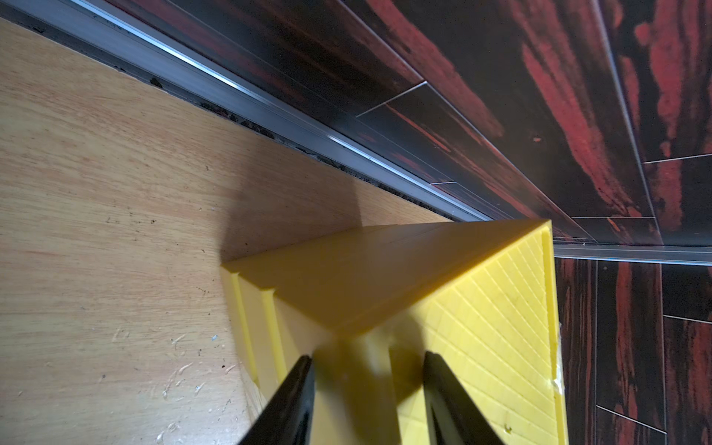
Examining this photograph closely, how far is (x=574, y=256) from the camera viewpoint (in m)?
0.69

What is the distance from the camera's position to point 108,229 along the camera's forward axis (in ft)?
0.66

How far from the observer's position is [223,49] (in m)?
0.24

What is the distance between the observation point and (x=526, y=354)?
158 millimetres

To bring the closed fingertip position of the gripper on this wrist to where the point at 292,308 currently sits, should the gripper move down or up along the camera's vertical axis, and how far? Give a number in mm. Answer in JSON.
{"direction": "up", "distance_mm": 18}

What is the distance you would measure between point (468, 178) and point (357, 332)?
1.283 feet

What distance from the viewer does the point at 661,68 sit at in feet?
0.54

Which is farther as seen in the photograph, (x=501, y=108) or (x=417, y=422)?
(x=501, y=108)

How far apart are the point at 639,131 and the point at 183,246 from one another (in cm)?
42.7

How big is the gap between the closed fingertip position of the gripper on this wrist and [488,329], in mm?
69

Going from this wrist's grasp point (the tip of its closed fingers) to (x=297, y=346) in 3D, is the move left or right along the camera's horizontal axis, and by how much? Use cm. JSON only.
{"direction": "left", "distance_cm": 2.7}

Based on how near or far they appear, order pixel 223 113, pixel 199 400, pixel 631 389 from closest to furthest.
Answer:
pixel 199 400 < pixel 223 113 < pixel 631 389

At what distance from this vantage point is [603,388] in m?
0.61

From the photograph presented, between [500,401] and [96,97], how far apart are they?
34.8cm

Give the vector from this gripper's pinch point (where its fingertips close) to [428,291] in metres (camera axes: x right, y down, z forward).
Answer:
(0.025, -0.027, 0.001)

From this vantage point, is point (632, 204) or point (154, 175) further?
point (632, 204)

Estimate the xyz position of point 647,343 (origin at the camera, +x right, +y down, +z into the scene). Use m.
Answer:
(0.647, 0.252, 0.569)

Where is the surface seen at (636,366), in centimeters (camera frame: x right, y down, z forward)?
(62.9, 30.8, 57.7)

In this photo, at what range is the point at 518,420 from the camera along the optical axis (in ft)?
0.49

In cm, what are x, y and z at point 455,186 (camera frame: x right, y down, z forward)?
(16.7, -6.6, 46.0)

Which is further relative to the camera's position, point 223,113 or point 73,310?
point 223,113

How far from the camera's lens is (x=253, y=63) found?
0.817ft

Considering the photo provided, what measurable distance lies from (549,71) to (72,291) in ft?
1.27

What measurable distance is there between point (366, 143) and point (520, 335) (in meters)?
0.29

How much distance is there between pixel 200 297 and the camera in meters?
0.24

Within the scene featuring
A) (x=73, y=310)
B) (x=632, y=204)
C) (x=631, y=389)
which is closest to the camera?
(x=73, y=310)

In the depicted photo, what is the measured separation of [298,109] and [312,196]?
4.07 inches
